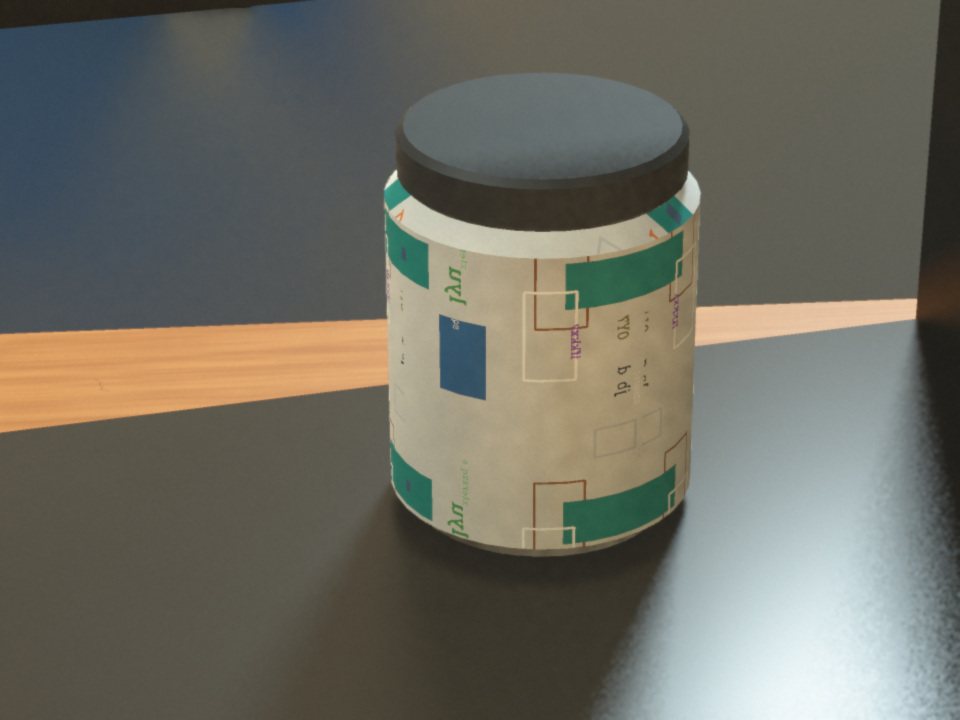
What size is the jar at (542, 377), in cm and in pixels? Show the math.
True size ~ 13.5 cm
Endpoints: (542, 73), (542, 556)
Apparent size = 556 - 73 = 483 px
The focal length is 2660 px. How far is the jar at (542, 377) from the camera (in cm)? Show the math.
Depth = focal length * true size / apparent size = 2660 * 13.5 / 483 = 74.3 cm
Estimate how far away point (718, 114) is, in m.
3.068
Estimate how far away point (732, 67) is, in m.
3.201
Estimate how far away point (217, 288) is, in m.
2.666
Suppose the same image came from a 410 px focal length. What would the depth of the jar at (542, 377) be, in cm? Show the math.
Depth = focal length * true size / apparent size = 410 * 13.5 / 483 = 11.5 cm
